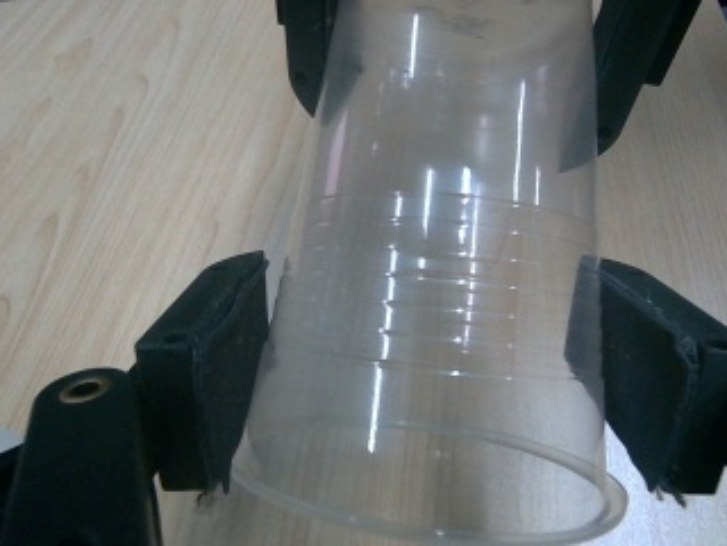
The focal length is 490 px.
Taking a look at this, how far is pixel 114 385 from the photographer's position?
0.221 feet

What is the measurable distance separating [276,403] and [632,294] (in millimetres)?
63

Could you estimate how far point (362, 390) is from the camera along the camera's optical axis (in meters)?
0.075

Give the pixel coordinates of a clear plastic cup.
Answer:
(439, 342)

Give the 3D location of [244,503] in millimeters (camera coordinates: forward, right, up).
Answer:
(166, -40, -78)

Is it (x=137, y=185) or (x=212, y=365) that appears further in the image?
(x=137, y=185)

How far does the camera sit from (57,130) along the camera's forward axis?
0.993 ft

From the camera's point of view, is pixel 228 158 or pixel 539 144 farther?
pixel 228 158

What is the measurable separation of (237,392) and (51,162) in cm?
27.1

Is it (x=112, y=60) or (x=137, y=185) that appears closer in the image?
(x=137, y=185)

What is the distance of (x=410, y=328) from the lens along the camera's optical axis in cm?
7.4

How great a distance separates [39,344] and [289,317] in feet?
0.608

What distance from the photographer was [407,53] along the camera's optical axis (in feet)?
0.305

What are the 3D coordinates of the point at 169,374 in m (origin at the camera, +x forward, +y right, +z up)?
(0.068, -0.026, -0.014)

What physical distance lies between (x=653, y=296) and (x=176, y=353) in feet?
0.244

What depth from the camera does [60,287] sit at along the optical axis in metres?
0.232

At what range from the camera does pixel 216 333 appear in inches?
2.88

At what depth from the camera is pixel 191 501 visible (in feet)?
0.556
